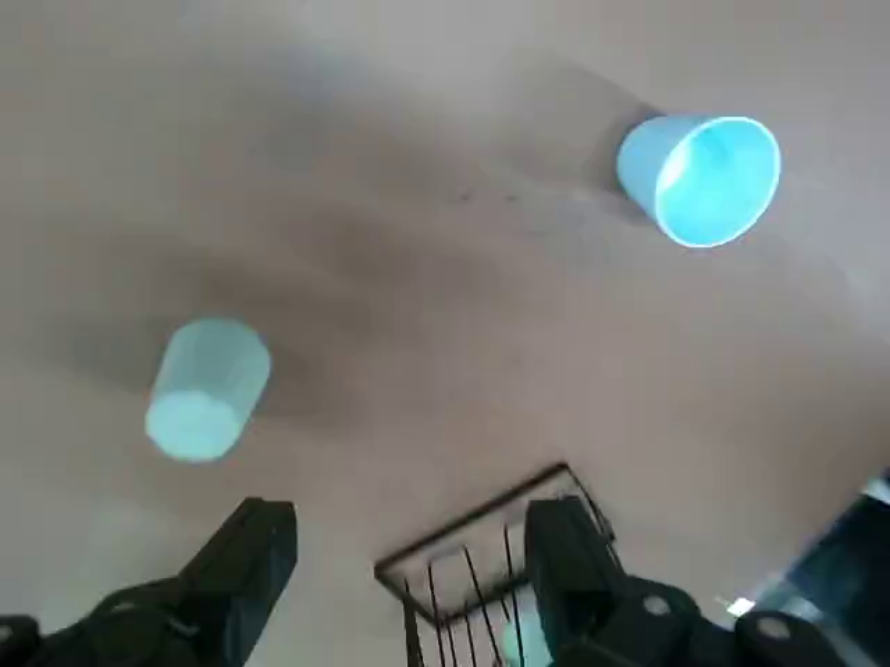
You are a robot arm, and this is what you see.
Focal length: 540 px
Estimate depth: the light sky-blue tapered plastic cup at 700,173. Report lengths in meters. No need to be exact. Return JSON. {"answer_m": 0.37}
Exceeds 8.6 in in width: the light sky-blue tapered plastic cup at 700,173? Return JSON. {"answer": false}
